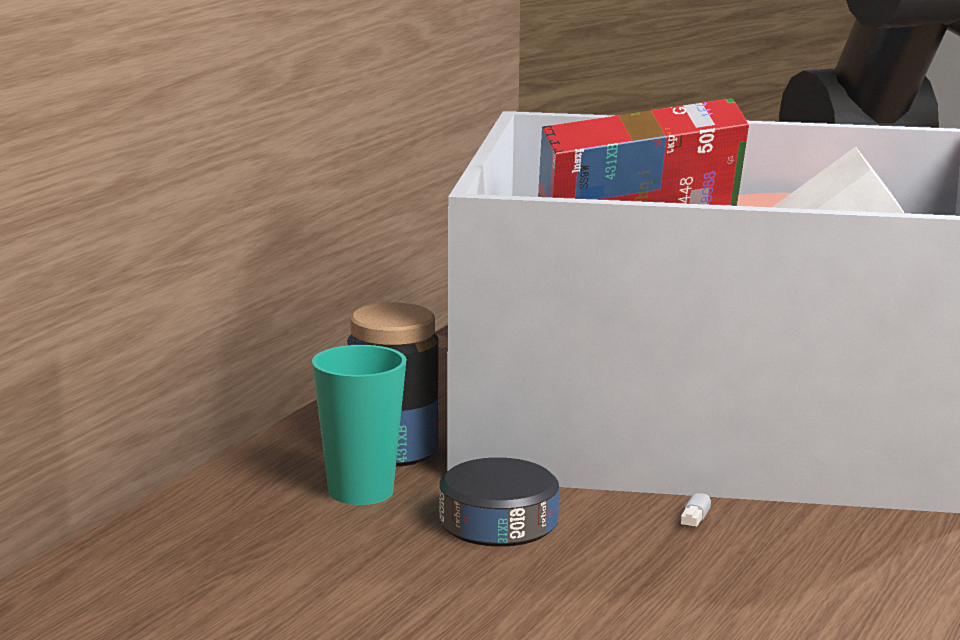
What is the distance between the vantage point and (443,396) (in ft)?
5.137

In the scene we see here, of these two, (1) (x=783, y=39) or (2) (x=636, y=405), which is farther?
(1) (x=783, y=39)

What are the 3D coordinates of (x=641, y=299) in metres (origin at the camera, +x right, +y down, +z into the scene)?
(0.116, -0.015, 1.332)

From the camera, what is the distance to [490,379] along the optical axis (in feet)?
4.487

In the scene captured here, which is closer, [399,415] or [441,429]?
[399,415]

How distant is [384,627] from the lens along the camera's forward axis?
117.3 cm

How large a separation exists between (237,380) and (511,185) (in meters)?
0.526

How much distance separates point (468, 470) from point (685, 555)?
167 mm

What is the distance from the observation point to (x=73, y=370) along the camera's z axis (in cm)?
175.8

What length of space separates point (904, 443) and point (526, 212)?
1.050 ft

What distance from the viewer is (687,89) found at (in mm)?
5045

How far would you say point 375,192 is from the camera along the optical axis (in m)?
2.208

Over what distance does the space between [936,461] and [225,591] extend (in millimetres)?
517

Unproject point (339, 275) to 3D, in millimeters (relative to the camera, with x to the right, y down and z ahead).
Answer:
(-164, -52, 2164)

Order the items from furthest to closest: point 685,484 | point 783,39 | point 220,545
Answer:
point 783,39, point 685,484, point 220,545

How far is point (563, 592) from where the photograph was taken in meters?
1.222

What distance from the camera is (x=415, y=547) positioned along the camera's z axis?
1.285 metres

